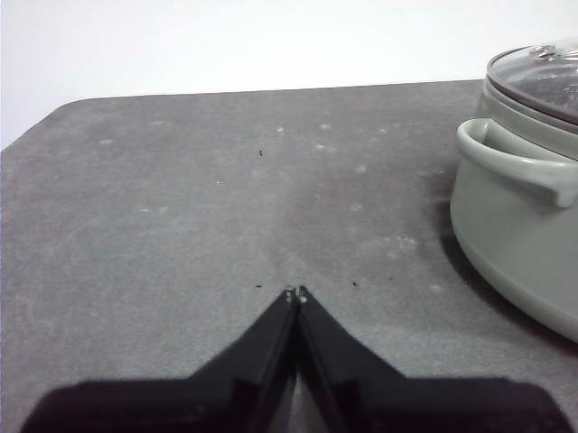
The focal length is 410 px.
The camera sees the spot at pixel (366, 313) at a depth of 28.6cm.
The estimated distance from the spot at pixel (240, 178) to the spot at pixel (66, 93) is 47.1cm.
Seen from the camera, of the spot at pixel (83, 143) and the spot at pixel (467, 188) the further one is the spot at pixel (83, 143).
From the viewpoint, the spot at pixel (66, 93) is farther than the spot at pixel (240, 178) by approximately 26.7cm.
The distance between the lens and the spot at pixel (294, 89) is 76.8cm.
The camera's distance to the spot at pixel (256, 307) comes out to 29.4cm.
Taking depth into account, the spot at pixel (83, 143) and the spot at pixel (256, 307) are 41.1cm apart.
